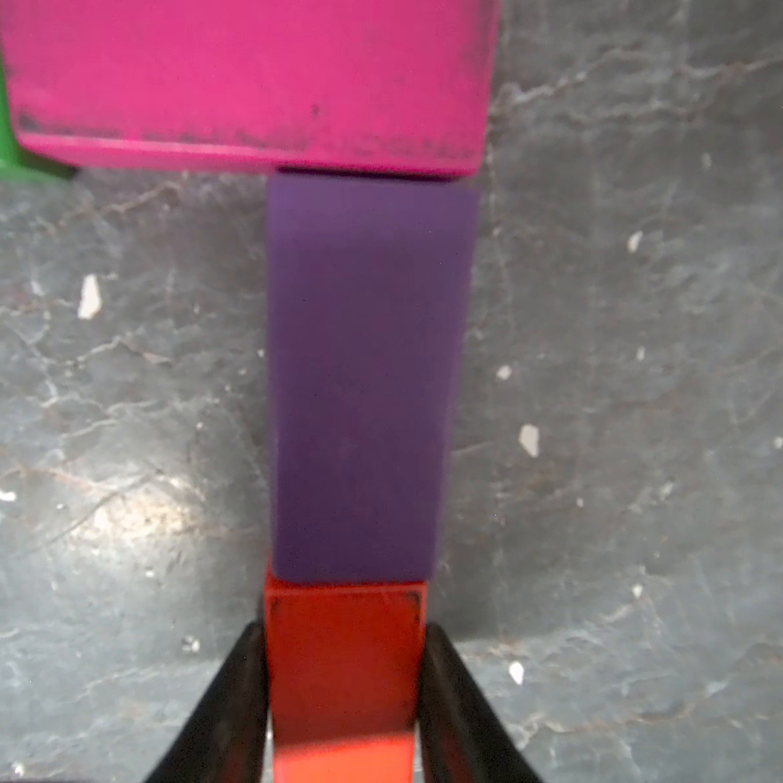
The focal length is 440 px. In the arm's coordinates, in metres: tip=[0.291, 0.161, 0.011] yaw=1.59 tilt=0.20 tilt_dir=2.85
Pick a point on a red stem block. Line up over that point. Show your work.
Red stem block: at (342, 672)
Spot straight below the gripper: (352, 642)
Offset right in the image ≈ -0.003 m
Offset up in the image ≈ 0.007 m, after correcting for the viewing angle (in raw pixels, the point is below the landing spot)
Image right, in the arm's axes = (cos(yaw), sin(yaw)) = (cos(1.59), sin(1.59)) = (-0.019, 1.000)
Image up, in the arm's axes = (-sin(yaw), cos(yaw)) = (-1.000, -0.019)
Move = offset right × image right + offset up × image up = -0.003 × (-0.019, 1.000) + 0.007 × (-1.000, -0.019) = (-0.007, -0.003) m
New position = tip + move = (0.291, 0.161) + (-0.007, -0.003) = (0.284, 0.158) m
Distance to move = √((-0.007)² + (-0.003)²) = 0.008 m
Lined up before the move (within 0.02 m)? 0.008 < 0.02, so yes
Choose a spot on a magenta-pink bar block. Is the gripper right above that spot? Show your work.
Magenta-pink bar block: at (248, 75)
Spot straight below the gripper: (352, 642)
Offset right in the image ≈ -0.014 m
Offset up in the image ≈ 0.095 m
Image right, in the arm's axes = (cos(yaw), sin(yaw)) = (cos(1.59), sin(1.59)) = (-0.019, 1.000)
Image up, in the arm's axes = (-sin(yaw), cos(yaw)) = (-1.000, -0.019)
Move = offset right × image right + offset up × image up = -0.014 × (-0.019, 1.000) + 0.095 × (-1.000, -0.019) = (-0.095, -0.016) m
New position = tip + move = (0.291, 0.161) + (-0.095, -0.016) = (0.196, 0.145) m
Distance to move = √((-0.095)² + (-0.016)²) = 0.096 m
Lined up (within 0.02 m)? 0.096 ≥ 0.02, so no
